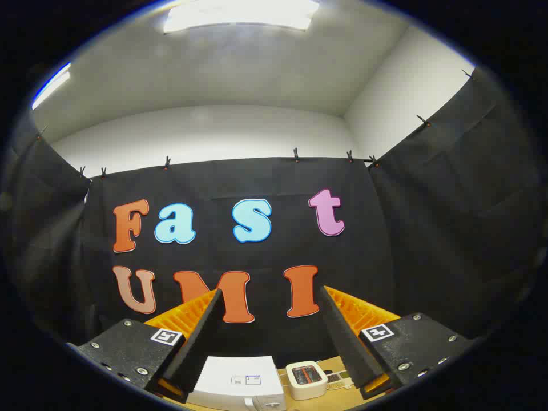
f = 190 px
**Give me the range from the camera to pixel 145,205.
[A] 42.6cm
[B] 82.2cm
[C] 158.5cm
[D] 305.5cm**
[B] 82.2cm

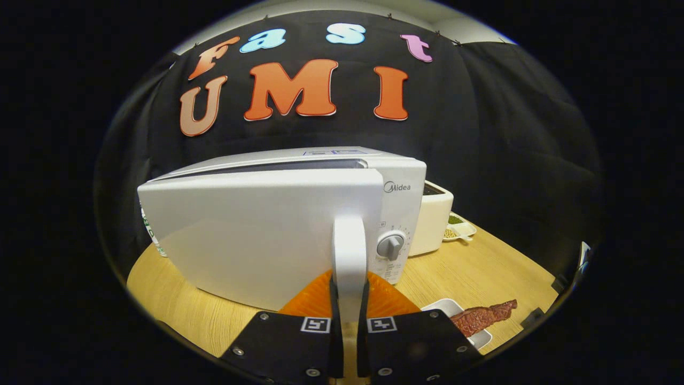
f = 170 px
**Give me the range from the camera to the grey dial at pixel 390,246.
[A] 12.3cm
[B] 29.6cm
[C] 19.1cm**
[C] 19.1cm

